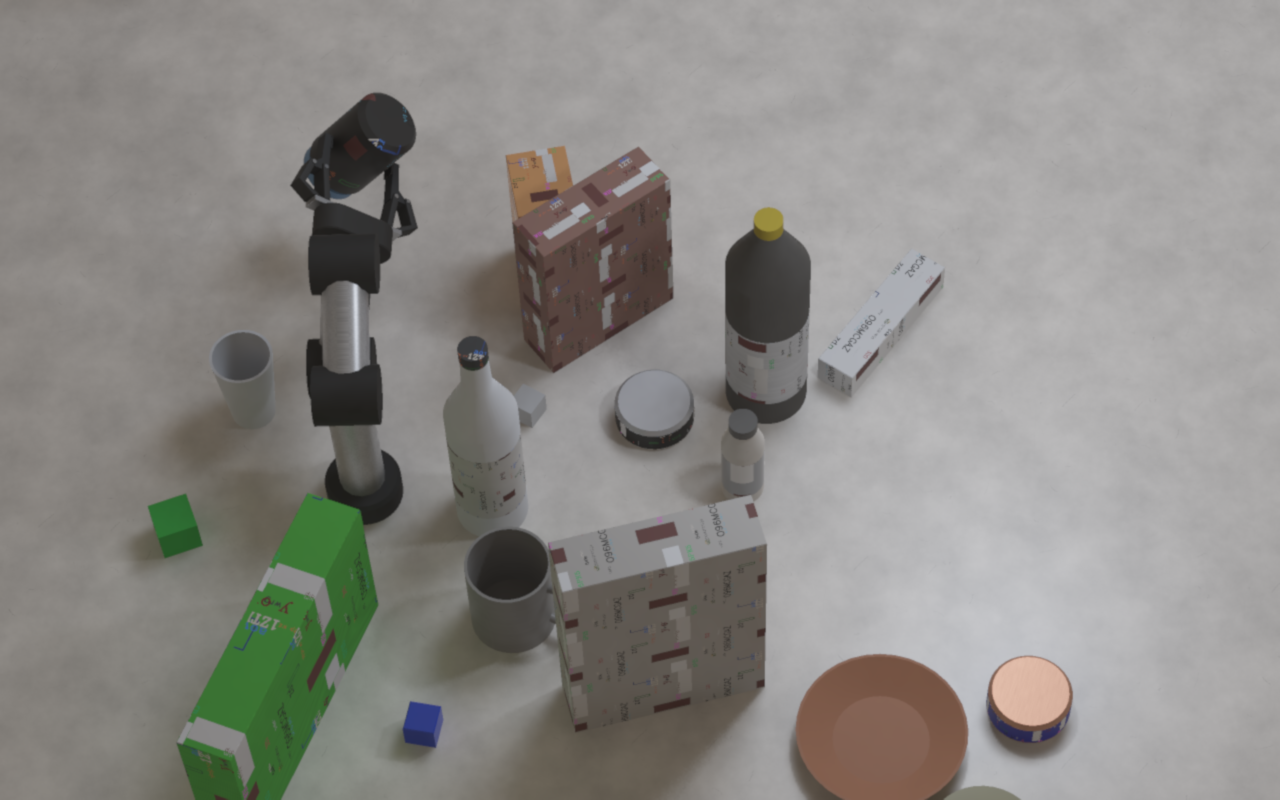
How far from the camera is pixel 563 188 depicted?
10.841ft

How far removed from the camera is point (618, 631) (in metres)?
2.992

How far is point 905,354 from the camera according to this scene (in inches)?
133.25

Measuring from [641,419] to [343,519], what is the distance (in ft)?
1.289

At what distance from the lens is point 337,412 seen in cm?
311.8

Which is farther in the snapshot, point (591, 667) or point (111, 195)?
point (111, 195)

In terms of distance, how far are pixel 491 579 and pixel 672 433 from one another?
9.97 inches

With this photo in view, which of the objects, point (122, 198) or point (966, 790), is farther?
point (122, 198)

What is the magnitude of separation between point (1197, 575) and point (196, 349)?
1.106 meters

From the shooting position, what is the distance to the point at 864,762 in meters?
3.114

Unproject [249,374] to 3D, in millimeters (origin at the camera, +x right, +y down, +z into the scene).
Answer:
(-420, -27, 3349)

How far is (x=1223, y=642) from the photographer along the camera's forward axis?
3182 millimetres

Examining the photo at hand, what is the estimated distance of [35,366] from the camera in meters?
3.405

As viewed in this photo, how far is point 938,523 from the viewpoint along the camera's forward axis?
3.268m

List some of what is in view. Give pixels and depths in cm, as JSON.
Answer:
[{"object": "jar", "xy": [366, 143], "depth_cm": 327.6}, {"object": "bottle", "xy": [767, 320], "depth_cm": 317.6}]

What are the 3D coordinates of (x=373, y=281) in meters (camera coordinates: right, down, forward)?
(-0.268, -0.119, 3.131)

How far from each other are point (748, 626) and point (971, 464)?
1.269 ft

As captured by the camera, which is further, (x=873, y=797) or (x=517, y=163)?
(x=517, y=163)
